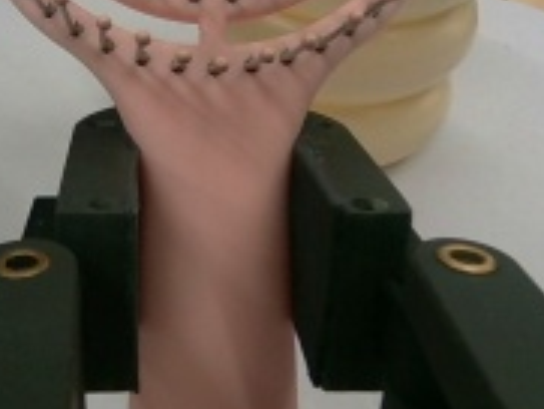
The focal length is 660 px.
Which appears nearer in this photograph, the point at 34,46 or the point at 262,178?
the point at 262,178

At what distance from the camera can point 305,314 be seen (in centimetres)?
8.9

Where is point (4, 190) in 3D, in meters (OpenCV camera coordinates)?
(-0.101, -0.005, 0.235)

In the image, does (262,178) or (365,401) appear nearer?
(262,178)

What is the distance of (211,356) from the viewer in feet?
0.285

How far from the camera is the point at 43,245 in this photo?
0.233ft

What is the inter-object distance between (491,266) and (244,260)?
0.100ft

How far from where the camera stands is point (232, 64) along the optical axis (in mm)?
84

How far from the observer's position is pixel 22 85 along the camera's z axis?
284 millimetres

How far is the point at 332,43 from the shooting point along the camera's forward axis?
3.46 inches

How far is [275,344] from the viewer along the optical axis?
9.1 centimetres

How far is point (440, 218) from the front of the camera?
254mm

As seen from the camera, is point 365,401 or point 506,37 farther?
point 506,37

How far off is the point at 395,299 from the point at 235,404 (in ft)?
0.084

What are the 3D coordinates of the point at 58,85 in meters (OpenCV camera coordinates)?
(-0.098, -0.055, 0.287)

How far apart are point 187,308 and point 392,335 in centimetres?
2.6
